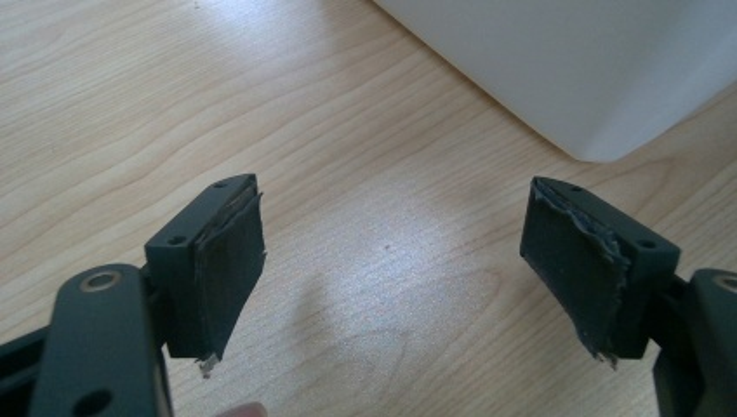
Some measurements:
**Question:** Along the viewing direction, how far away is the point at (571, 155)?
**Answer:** The point at (571, 155) sits about 138 mm away.

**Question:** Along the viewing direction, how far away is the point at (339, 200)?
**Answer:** The point at (339, 200) sits about 143 mm away.

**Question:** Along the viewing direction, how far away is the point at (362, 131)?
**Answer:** The point at (362, 131) sits about 158 mm away.

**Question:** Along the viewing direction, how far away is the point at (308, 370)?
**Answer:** The point at (308, 370) sits about 116 mm away.

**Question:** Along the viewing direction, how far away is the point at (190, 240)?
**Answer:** The point at (190, 240) sits about 70 mm away.

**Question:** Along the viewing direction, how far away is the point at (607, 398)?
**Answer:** The point at (607, 398) sits about 106 mm away.

